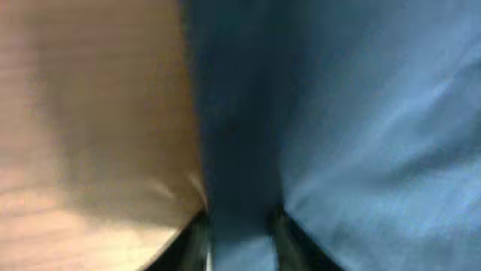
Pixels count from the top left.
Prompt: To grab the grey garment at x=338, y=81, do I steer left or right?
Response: Right.

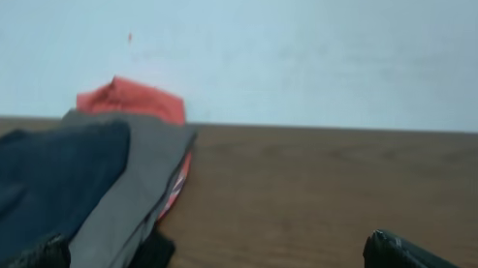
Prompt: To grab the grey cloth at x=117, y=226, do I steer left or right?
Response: Left.

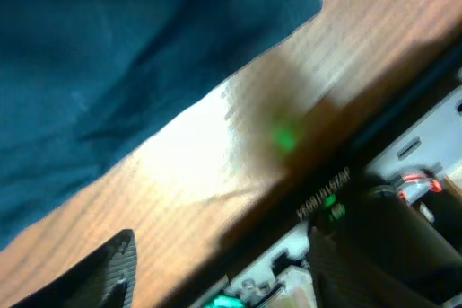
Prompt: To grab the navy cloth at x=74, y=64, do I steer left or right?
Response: Left.

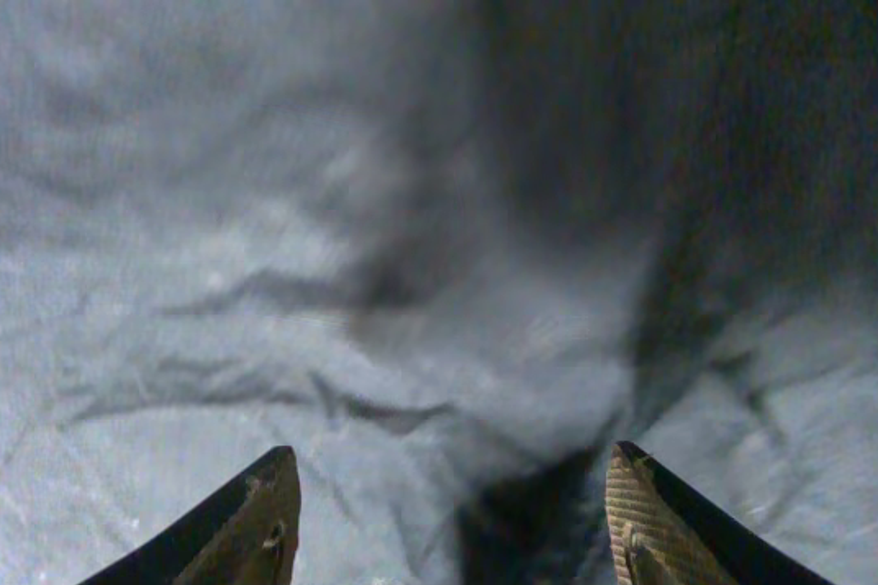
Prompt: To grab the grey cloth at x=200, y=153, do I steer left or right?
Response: Left.

